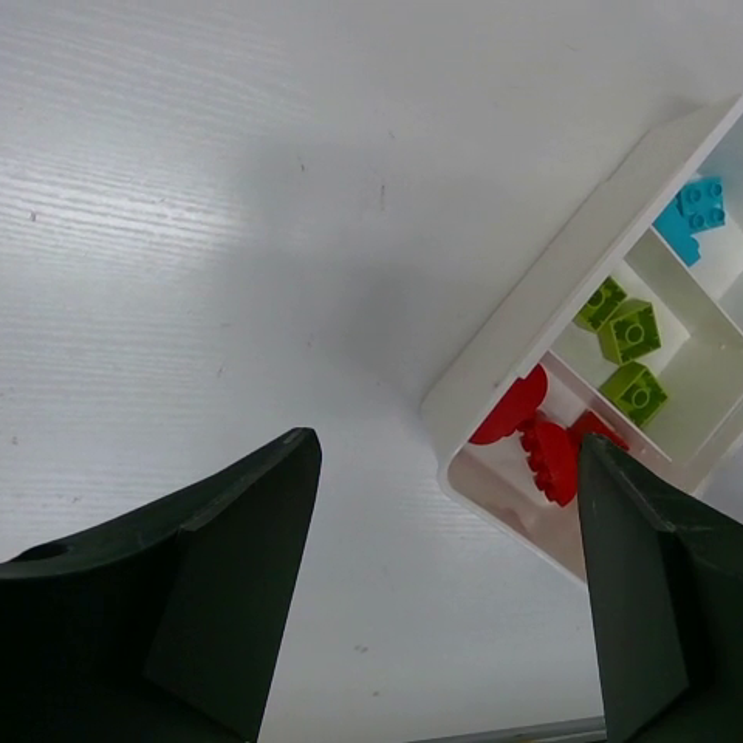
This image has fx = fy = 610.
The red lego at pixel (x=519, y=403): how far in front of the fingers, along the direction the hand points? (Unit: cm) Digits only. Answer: 13.5
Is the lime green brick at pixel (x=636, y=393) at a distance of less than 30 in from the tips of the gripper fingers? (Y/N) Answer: Y.
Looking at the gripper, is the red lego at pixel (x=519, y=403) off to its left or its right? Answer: right
